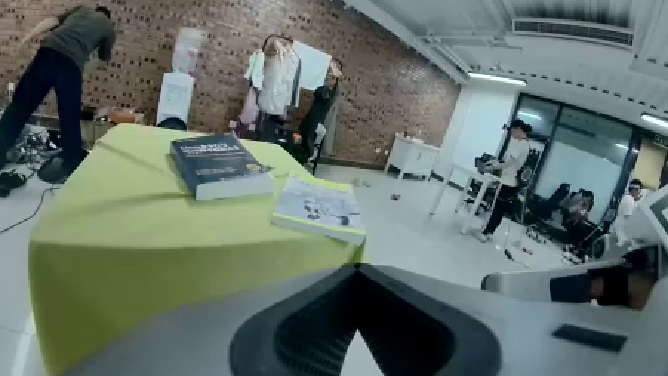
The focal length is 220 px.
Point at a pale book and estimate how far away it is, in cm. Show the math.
Position in the image: (317, 207)
Opposite edges: (279, 198), (361, 219)
Size in the image = √((361 − 279)² + (219 − 198)²) = 85 px
Actual size ≈ 18.9 cm
Distance = focal length × actual size / size in the image = 220 × 18.9 / 85 = 48.9 cm
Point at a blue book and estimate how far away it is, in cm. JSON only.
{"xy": [218, 165], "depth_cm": 45.3}
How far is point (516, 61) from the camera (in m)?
3.621
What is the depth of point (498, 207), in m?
2.402
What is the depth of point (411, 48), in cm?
392.8
